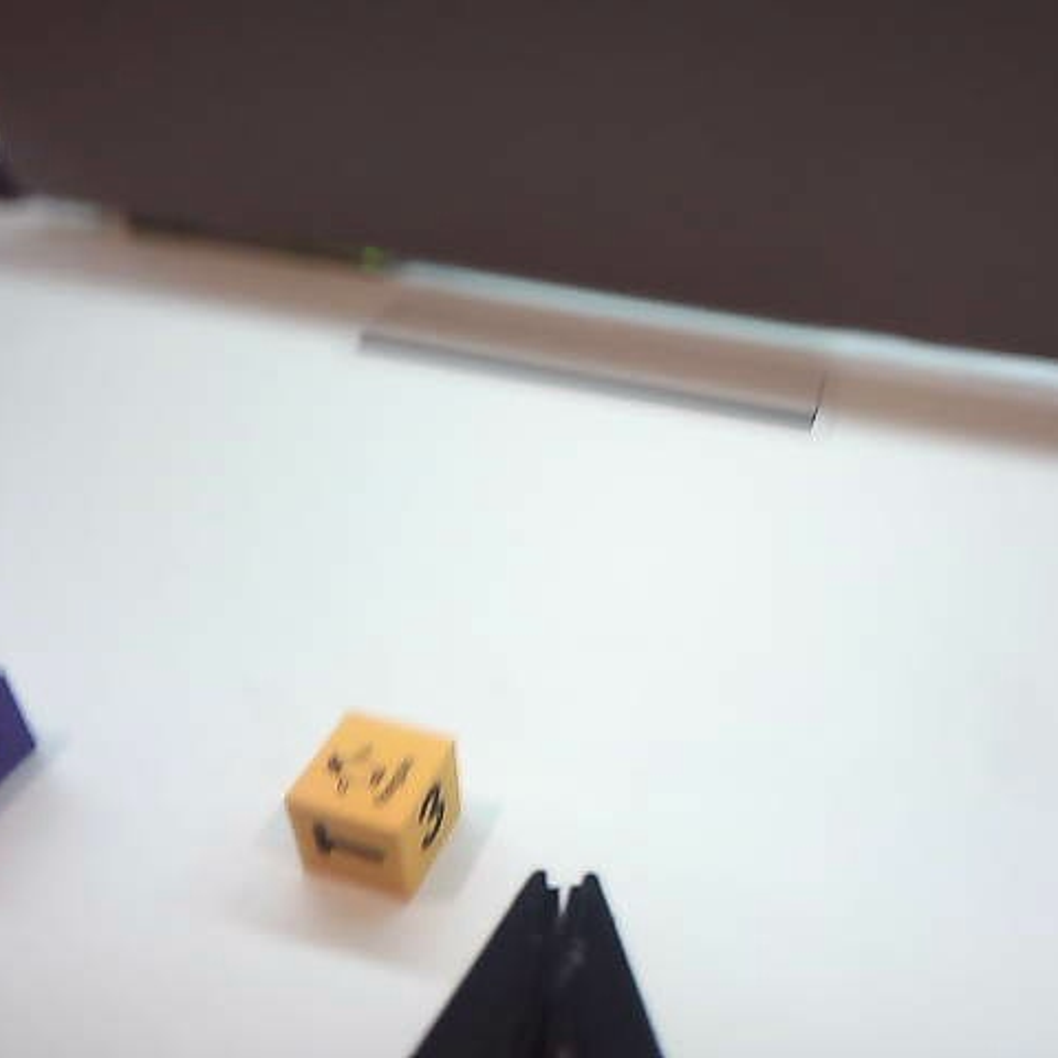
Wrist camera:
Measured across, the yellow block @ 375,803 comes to 7 centimeters.
